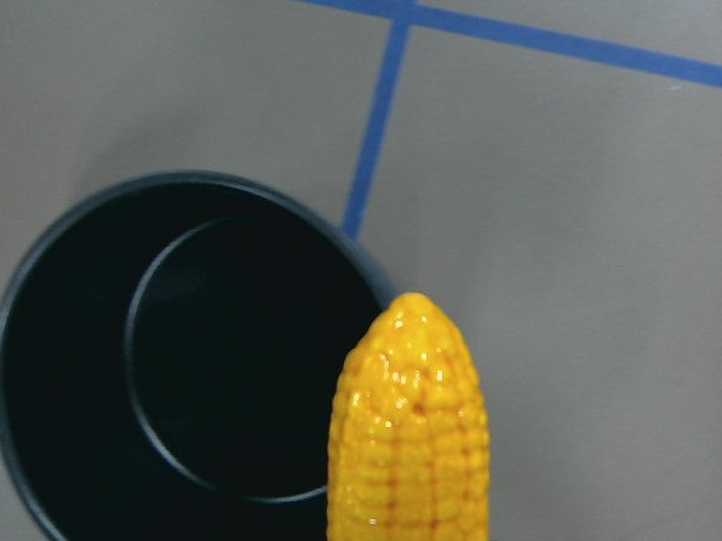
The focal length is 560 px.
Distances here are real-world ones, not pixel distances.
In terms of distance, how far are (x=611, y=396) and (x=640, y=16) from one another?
0.183m

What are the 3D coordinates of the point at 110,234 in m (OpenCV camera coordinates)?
(-0.109, -0.016, 0.243)

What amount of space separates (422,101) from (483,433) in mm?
193

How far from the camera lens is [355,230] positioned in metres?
0.289

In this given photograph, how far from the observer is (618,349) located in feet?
0.900

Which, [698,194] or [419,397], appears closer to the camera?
[419,397]

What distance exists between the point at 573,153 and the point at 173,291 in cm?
21.2

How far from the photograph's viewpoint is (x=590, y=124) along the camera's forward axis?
27.1cm

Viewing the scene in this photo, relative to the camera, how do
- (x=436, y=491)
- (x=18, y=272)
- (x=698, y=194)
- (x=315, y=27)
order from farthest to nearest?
(x=315, y=27), (x=698, y=194), (x=18, y=272), (x=436, y=491)

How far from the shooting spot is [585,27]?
0.269 m

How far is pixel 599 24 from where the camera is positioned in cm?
26.8

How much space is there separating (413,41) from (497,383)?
0.177 m

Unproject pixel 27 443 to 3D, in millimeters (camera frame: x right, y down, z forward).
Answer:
(-137, 71, 228)

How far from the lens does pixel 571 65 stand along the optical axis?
0.271 m

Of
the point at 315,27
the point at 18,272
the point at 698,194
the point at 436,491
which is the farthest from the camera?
the point at 315,27

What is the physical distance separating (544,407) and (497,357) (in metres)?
0.034

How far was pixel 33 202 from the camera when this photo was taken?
31.3 centimetres

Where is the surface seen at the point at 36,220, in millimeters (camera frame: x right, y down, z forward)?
(-183, -28, 313)

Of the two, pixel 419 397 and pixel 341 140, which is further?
pixel 341 140

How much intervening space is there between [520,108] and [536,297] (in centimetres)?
9.3

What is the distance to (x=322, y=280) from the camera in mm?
277

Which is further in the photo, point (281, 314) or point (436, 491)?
point (281, 314)

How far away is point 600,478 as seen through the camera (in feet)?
0.912
